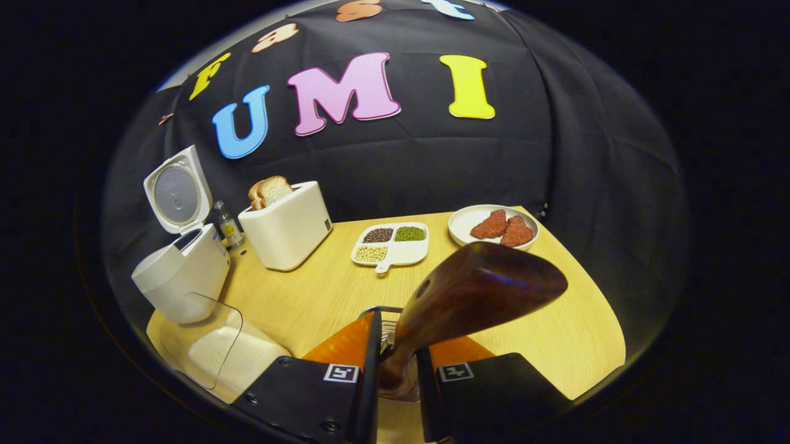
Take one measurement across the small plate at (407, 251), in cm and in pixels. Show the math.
Physical size ≈ 15.7 cm
Edge pixels: (351, 251), (427, 244)
Apparent size = √((427 − 351)² + (251 − 244)²) = 76 px
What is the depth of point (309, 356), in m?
0.07
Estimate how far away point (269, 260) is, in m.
0.38
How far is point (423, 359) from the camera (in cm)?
7.6
